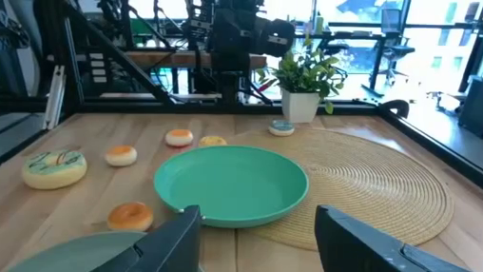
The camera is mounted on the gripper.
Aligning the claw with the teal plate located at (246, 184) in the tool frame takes 0.4 cm right and 11.1 cm down.
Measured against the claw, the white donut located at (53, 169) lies left.
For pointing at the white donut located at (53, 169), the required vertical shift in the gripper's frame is down.
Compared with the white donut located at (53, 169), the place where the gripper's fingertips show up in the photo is lower.
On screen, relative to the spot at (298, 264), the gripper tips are higher.
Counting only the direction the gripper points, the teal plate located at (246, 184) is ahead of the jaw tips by 29.7 cm.
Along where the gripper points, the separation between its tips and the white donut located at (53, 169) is 29.4 cm.
